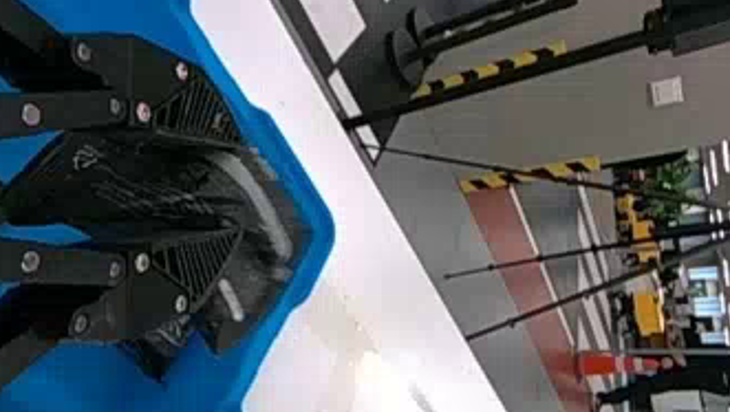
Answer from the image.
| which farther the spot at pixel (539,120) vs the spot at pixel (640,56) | the spot at pixel (539,120) |
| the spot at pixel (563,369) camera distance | 4.36 meters |
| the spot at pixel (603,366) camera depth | 4.91 meters |
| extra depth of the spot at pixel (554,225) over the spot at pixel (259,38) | 4.36 meters |
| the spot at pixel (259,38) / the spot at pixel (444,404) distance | 0.53 meters |
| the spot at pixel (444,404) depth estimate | 0.66 meters |
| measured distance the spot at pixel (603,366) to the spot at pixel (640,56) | 3.92 meters |
